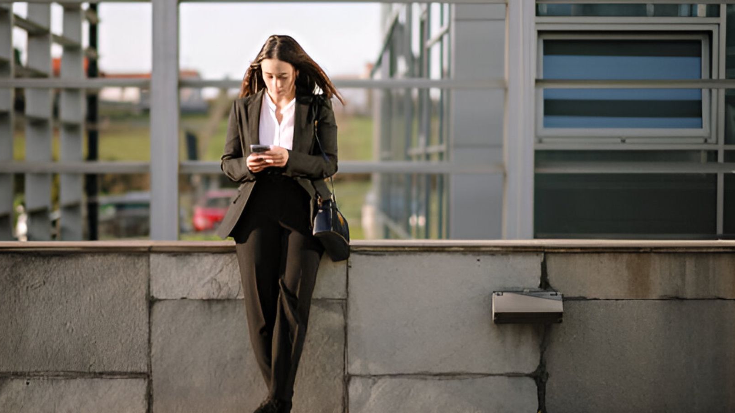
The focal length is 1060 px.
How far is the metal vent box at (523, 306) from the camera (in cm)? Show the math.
Edges: (491, 307), (563, 306)
Actual span: about 39.5 cm
Span in the image = sqrt((563 - 491)^2 + (307 - 306)^2) = 72 px
Depth = focal length * actual span / span in the image = 1060 * 39.5 / 72 = 581.5 cm
